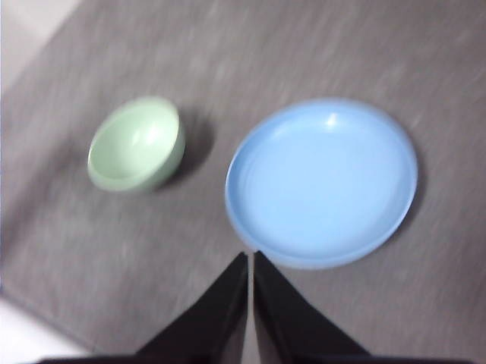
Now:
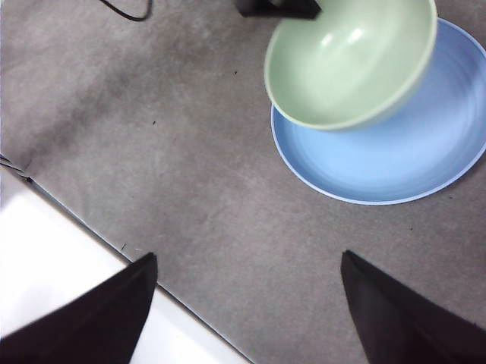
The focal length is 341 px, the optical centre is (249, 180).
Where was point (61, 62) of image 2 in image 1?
[31, 170]
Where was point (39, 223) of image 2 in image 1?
[9, 330]
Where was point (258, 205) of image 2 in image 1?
hidden
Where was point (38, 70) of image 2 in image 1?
[8, 180]
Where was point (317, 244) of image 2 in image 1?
hidden
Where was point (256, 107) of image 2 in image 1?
[213, 190]
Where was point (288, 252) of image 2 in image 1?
hidden
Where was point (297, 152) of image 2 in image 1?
[253, 226]
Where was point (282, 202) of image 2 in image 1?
hidden
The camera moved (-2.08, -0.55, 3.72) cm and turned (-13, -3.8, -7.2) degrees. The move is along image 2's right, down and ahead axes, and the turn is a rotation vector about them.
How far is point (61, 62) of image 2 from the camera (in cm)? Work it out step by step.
Same point in image 1: (31, 170)
Lens distortion: small
Corrected for the turn = (31, 170) rotated by (13, 3.8, 7.2) degrees = (61, 66)
Parallax in y = 66 - 62 = 4 px, too small to triangulate
Estimated depth ~ 54.2 cm
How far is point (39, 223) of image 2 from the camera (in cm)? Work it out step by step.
Same point in image 1: (9, 330)
Lens distortion: small
Corrected for the turn = (9, 330) rotated by (13, 3.8, 7.2) degrees = (43, 215)
Parallax in y = 215 - 223 = -8 px, too small to triangulate
Estimated depth ~ 45.5 cm
